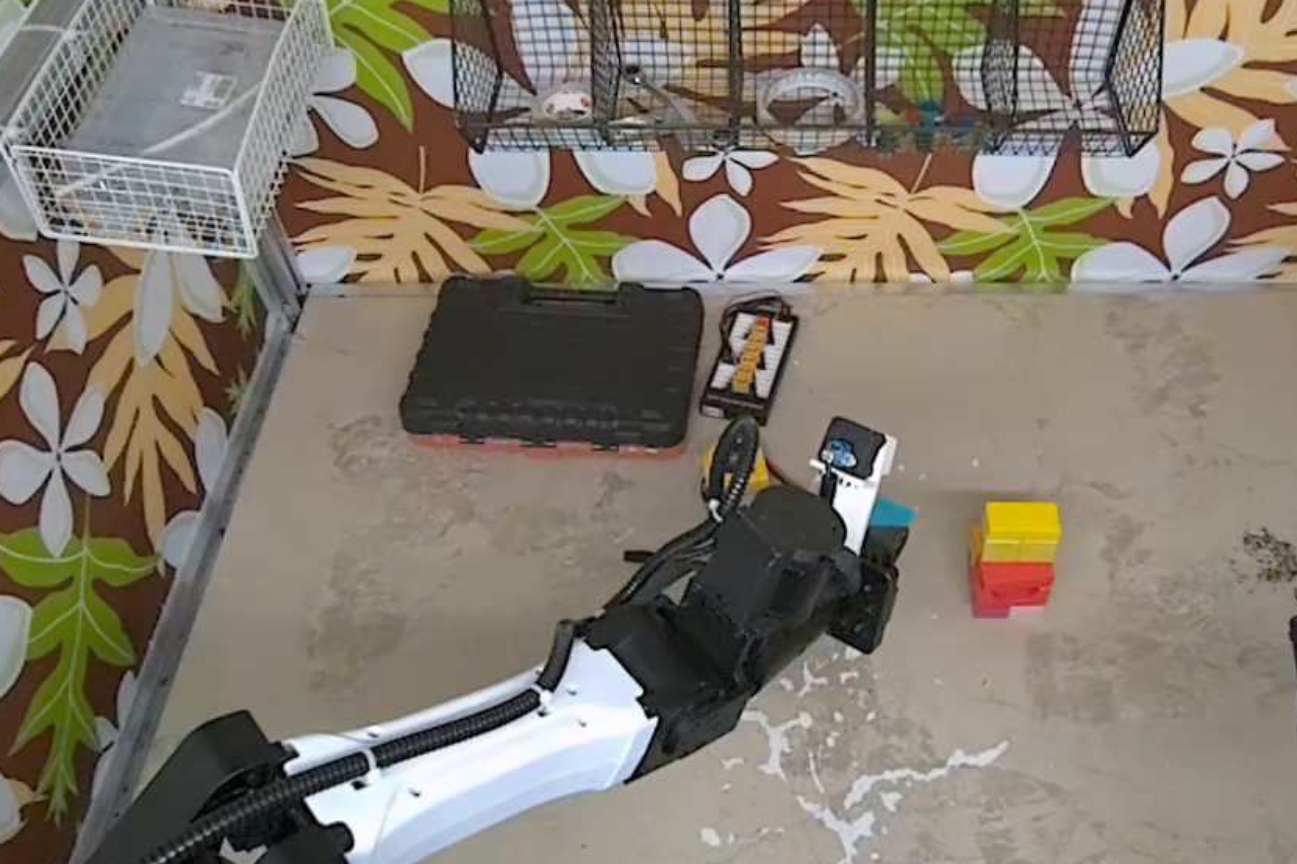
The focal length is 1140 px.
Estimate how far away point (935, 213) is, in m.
1.194
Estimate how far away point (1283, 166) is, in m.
1.147
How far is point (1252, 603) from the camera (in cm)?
100.4
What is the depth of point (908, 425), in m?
1.110
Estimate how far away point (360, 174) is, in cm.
114.6
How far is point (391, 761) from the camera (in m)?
0.488
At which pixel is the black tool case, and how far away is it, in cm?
(519, 366), 110.5 cm
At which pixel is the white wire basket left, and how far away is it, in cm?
(157, 94), 86.9 cm
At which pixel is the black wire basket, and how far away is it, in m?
(738, 22), 0.987 m
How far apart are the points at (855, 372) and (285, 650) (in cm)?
58.7
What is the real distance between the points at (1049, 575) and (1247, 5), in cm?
53.0
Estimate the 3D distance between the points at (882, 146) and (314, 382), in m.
0.631
